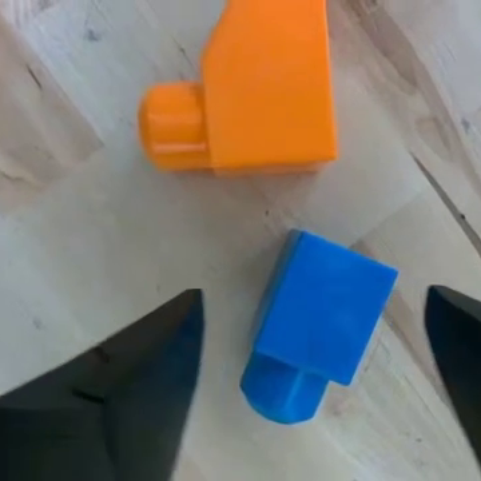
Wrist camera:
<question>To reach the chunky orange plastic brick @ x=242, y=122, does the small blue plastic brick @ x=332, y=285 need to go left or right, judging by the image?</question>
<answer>left</answer>
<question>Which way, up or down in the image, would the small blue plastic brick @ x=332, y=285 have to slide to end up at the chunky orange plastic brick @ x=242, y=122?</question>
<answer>up</answer>
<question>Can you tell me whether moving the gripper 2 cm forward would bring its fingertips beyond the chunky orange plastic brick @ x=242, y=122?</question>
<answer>no</answer>
